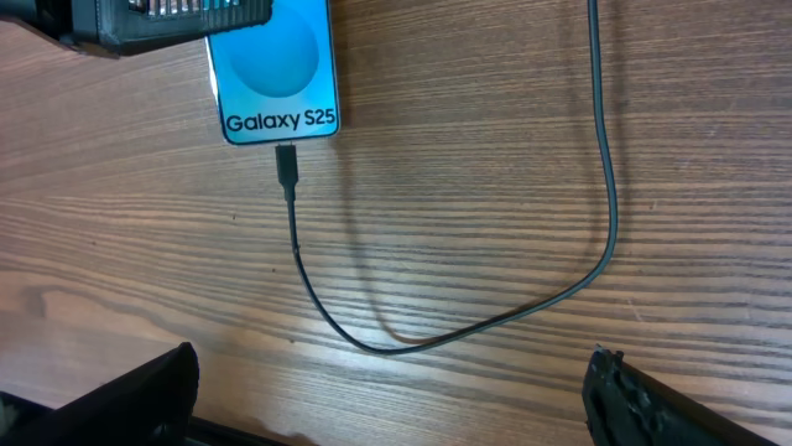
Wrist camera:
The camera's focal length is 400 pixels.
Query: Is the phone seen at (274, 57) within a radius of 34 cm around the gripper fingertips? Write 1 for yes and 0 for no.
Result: 1
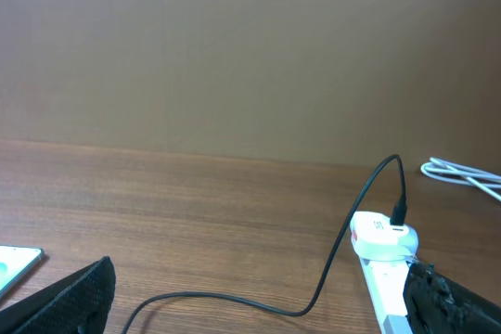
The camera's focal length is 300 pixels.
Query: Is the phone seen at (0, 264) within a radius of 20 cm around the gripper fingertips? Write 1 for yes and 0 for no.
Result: 0
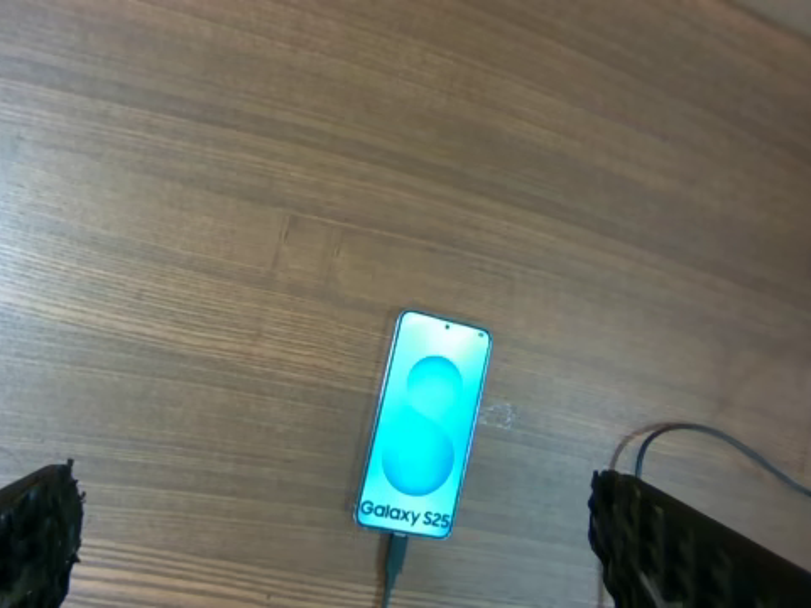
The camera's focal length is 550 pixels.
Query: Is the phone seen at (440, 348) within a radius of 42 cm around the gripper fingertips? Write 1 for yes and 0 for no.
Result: 1
